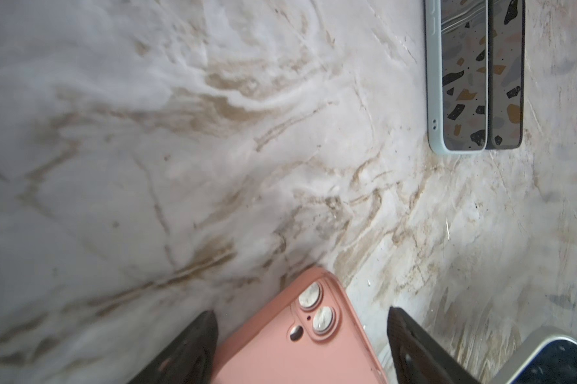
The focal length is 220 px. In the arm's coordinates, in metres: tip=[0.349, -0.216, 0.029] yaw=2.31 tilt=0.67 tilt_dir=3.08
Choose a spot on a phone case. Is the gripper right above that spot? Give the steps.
Phone case: at (297, 345)
Spot straight below the gripper: (279, 306)
Offset right in the picture ≈ 0.011 m
Offset up in the picture ≈ -0.022 m
Picture right, in the arm's axes = (cos(yaw), sin(yaw)) = (cos(2.31), sin(2.31)) = (-0.674, 0.739)
Picture up, in the arm's axes = (-sin(yaw), cos(yaw)) = (-0.739, -0.674)
Move = offset right × picture right + offset up × picture up = 0.011 × (-0.674, 0.739) + (-0.022) × (-0.739, -0.674) = (0.009, 0.023) m
Goal = tip + move = (0.349, -0.216) + (0.009, 0.023) = (0.358, -0.193) m
Distance to move = √(0.009² + 0.023²) = 0.025 m
Lined up (within 0.02 m)? 0.025 ≥ 0.02, so no
